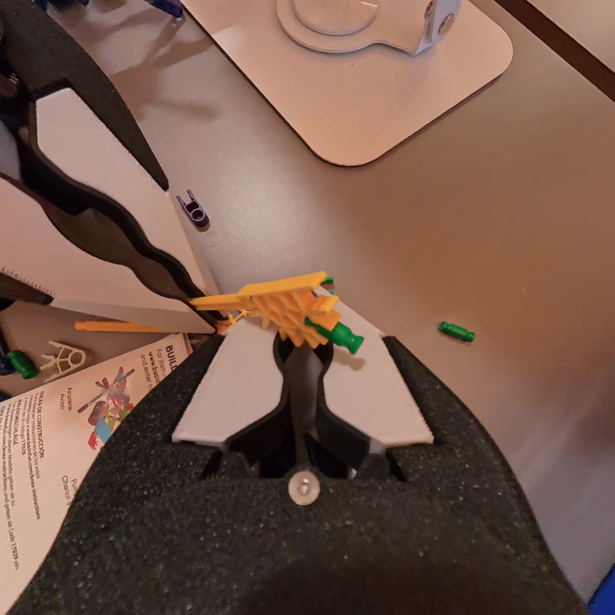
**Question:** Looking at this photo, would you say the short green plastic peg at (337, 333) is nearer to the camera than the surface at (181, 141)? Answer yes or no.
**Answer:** Yes.

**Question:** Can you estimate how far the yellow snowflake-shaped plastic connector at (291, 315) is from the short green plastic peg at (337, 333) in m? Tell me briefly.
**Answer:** Close to 0.015 m.

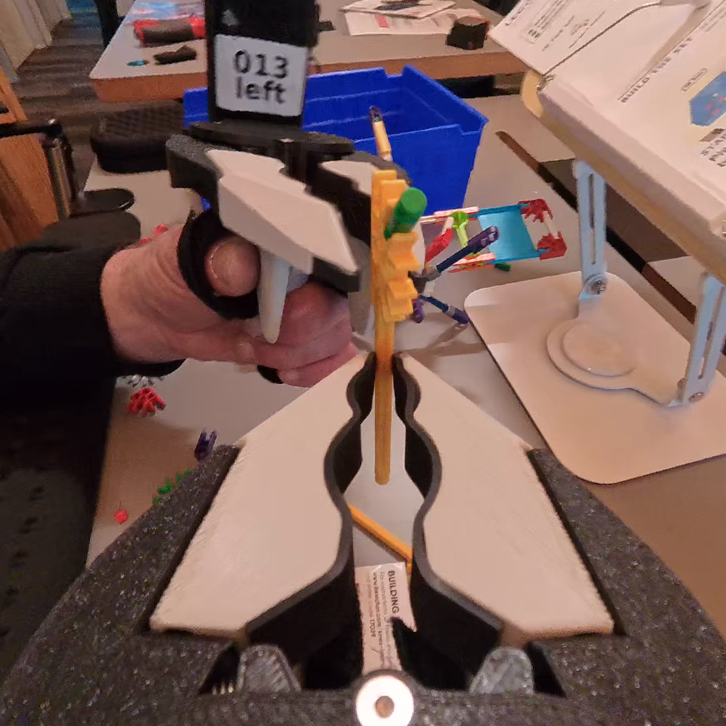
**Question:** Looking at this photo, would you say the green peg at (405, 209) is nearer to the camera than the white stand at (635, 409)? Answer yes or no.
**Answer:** Yes.

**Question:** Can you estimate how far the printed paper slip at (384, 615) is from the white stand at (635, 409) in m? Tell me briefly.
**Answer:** Close to 0.244 m.

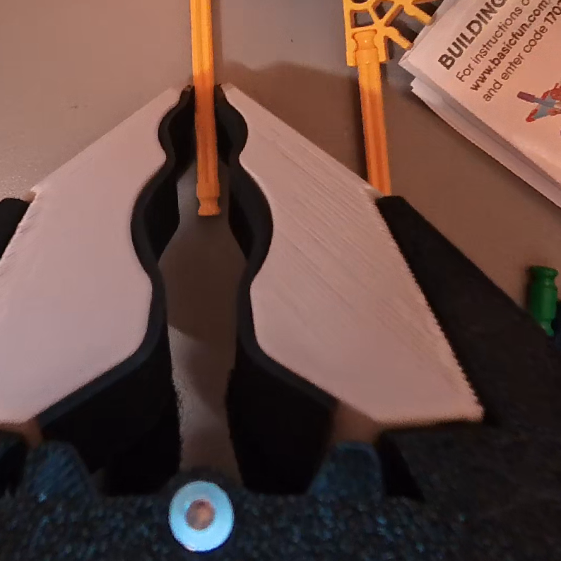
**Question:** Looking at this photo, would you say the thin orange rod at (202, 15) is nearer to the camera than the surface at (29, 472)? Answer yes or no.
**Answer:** No.

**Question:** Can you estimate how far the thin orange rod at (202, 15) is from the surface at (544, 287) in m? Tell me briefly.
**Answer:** Close to 0.114 m.

